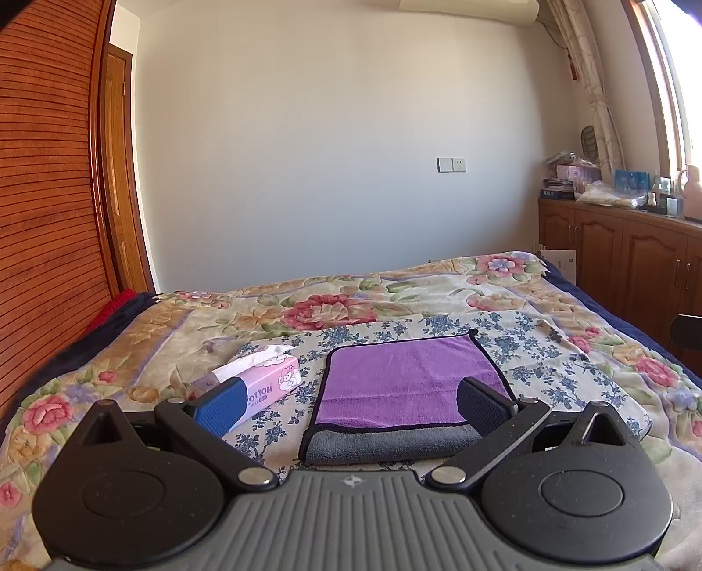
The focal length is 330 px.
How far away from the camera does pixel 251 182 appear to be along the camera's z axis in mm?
1757

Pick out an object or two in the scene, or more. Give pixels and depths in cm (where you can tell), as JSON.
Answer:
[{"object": "blue-flowered cloth", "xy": [548, 351], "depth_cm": 53.7}, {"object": "pink tissue box", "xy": [263, 386], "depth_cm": 46.8}, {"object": "grey underside", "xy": [386, 444], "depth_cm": 35.6}, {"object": "purple towel", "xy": [404, 381], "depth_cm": 51.0}, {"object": "wooden wardrobe", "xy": [43, 219]}, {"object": "floral blanket", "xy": [329, 308], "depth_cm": 95.7}]

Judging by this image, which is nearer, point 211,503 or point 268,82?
point 211,503

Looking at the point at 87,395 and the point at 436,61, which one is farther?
the point at 436,61

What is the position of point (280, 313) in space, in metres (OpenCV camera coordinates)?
(-0.217, 0.029, 0.944)

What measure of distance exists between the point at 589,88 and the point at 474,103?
75.4cm

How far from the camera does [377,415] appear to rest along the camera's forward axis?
17.18 inches

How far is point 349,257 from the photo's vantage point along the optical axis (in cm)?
191.8

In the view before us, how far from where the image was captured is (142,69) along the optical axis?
4.674 ft

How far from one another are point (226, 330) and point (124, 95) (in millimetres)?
1882

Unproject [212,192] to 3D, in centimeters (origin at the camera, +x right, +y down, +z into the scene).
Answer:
(-85.8, -67.3, 176.4)

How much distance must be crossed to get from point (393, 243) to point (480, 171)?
708mm

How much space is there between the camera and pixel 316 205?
5.957 feet

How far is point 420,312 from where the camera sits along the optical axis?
33.71 inches

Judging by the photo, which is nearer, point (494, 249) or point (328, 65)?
point (328, 65)

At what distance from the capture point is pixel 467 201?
1814mm

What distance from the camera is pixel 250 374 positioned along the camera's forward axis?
17.79 inches

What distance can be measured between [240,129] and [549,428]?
6.656 feet
